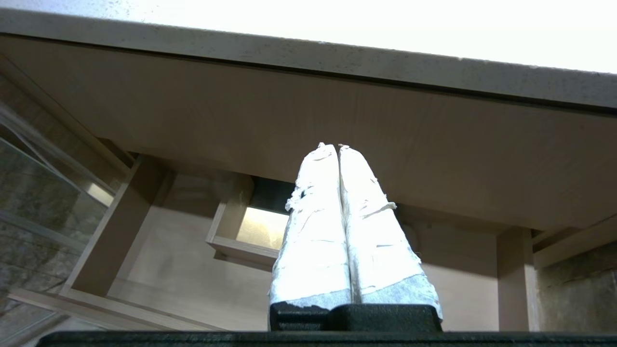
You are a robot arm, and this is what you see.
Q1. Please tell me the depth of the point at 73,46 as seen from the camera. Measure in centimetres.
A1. 40.9 cm.

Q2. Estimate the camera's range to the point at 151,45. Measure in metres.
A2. 0.347 m.

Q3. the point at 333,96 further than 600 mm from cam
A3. No.

